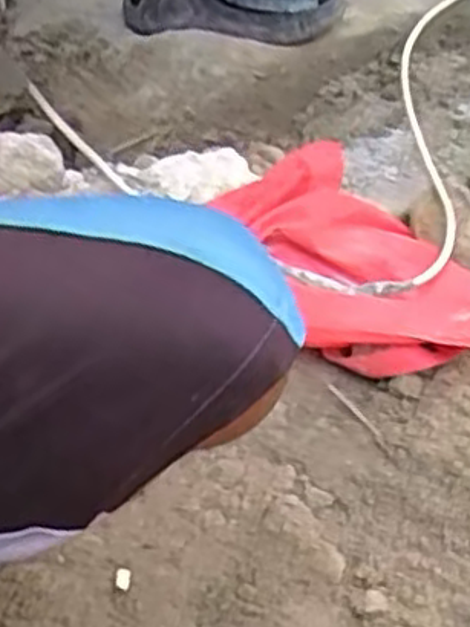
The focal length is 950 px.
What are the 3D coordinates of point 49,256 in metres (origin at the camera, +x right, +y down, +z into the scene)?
(-0.080, -0.024, 0.427)

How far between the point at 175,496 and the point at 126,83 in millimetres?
524

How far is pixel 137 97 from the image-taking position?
1.12 meters

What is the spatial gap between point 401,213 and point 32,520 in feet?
2.32

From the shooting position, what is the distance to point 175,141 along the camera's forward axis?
1118 mm

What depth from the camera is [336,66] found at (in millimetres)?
1163

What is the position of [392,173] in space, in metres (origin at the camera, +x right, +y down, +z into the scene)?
(0.184, -0.161, 1.105)

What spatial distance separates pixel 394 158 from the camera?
3.686 feet

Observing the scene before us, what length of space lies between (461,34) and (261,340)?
911mm

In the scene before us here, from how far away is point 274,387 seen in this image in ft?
1.45

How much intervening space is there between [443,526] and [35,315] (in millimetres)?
474

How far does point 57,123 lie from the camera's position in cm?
105.4

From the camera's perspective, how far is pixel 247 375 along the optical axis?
0.42 metres

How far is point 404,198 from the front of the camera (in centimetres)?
106.2

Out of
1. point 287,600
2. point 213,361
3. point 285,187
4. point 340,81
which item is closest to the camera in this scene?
point 213,361

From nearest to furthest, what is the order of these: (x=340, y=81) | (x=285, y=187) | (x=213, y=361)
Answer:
(x=213, y=361) → (x=285, y=187) → (x=340, y=81)

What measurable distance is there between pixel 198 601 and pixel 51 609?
10.9cm

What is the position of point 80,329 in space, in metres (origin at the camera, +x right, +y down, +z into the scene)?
(-0.065, 0.008, 0.411)

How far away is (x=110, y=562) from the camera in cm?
74.8

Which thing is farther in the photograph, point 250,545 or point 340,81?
point 340,81

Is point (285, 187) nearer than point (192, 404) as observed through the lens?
No
